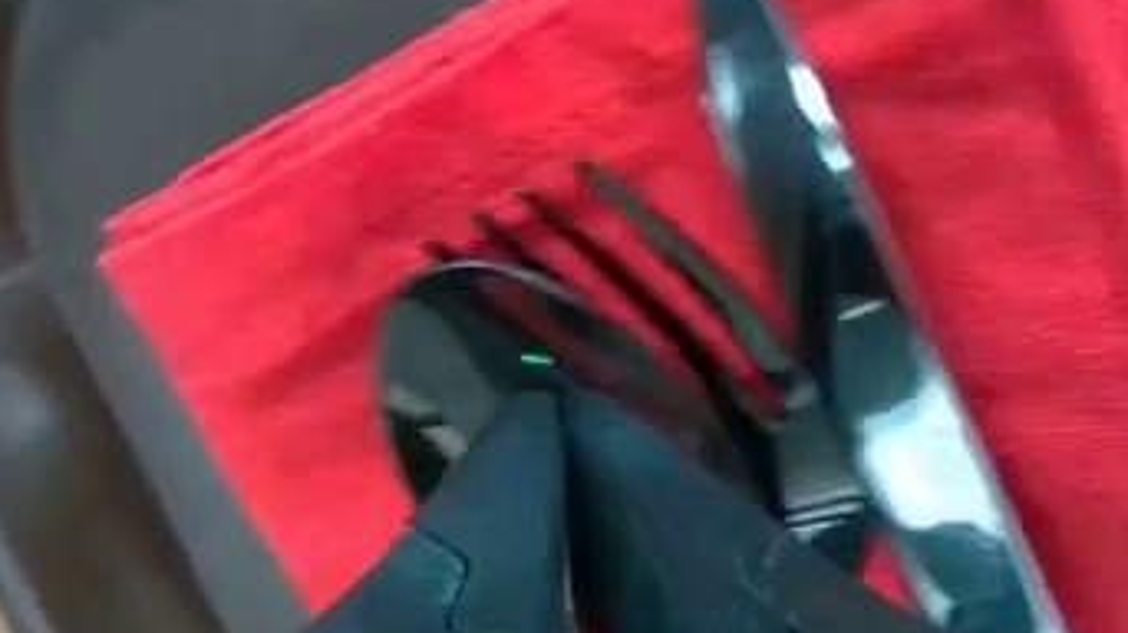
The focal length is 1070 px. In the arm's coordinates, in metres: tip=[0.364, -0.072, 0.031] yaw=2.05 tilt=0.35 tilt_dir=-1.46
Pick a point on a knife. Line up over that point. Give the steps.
Knife: at (836, 334)
Going straight down, the gripper lands at: (605, 400)
Offset right in the picture ≈ 0.025 m
Offset up in the picture ≈ 0.009 m
Picture right, in the arm's axes = (cos(yaw), sin(yaw)) = (cos(2.05), sin(2.05)) = (-0.461, 0.887)
Picture up, in the arm's axes = (-sin(yaw), cos(yaw)) = (-0.887, -0.461)
Move = offset right · picture right + offset up · picture up = 0.025 · (-0.461, 0.887) + 0.009 · (-0.887, -0.461) = (-0.020, 0.018) m
New position = tip + move = (0.364, -0.072) + (-0.020, 0.018) = (0.344, -0.054) m
Length of the move = √((-0.020)² + 0.018²) = 0.027 m
Already lined up (within 0.02 m)? 0.027 ≥ 0.02, so no
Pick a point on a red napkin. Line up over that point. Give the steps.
Red napkin: at (1001, 222)
Going straight down, the gripper lands at: (605, 400)
Offset right in the picture ≈ 0.039 m
Offset up in the picture ≈ 0.024 m
Picture right, in the arm's axes = (cos(yaw), sin(yaw)) = (cos(2.05), sin(2.05)) = (-0.461, 0.887)
Picture up, in the arm's axes = (-sin(yaw), cos(yaw)) = (-0.887, -0.461)
Move = offset right · picture right + offset up · picture up = 0.039 · (-0.461, 0.887) + 0.024 · (-0.887, -0.461) = (-0.039, 0.024) m
New position = tip + move = (0.364, -0.072) + (-0.039, 0.024) = (0.325, -0.048) m
Length of the move = √((-0.039)² + 0.024²) = 0.046 m
Already lined up (within 0.02 m)? 0.046 ≥ 0.02, so no
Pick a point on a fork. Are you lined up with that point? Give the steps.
Fork: at (819, 463)
Going straight down, the gripper lands at: (605, 400)
Offset right in the picture ≈ 0.024 m
Offset up in the picture ≈ -0.006 m
Picture right, in the arm's axes = (cos(yaw), sin(yaw)) = (cos(2.05), sin(2.05)) = (-0.461, 0.887)
Picture up, in the arm's axes = (-sin(yaw), cos(yaw)) = (-0.887, -0.461)
Move = offset right · picture right + offset up · picture up = 0.024 · (-0.461, 0.887) + (-0.006) · (-0.887, -0.461) = (-0.006, 0.024) m
New position = tip + move = (0.364, -0.072) + (-0.006, 0.024) = (0.358, -0.048) m
Length of the move = √((-0.006)² + 0.024²) = 0.025 m
Lined up (within 0.02 m)? 0.025 ≥ 0.02, so no
